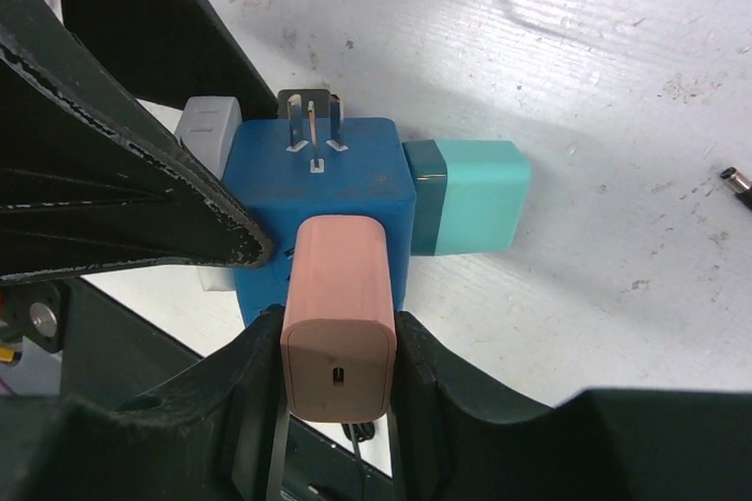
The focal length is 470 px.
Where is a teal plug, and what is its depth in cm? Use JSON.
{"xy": [472, 174], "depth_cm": 16.1}
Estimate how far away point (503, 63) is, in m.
0.20
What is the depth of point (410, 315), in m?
0.13
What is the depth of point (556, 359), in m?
0.23
